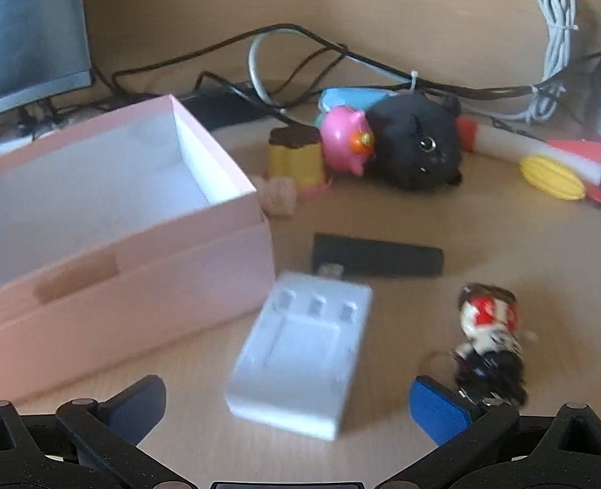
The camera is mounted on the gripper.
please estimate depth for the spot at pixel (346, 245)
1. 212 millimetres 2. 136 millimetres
1.
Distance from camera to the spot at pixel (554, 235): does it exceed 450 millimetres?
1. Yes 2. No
2.
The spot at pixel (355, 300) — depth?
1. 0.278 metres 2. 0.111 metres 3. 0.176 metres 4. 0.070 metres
3.
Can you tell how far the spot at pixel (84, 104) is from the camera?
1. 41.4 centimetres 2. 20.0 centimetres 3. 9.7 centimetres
1.
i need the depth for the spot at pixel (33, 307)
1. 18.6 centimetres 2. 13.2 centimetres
2.
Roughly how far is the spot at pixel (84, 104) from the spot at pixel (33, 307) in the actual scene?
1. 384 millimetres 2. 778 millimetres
1.
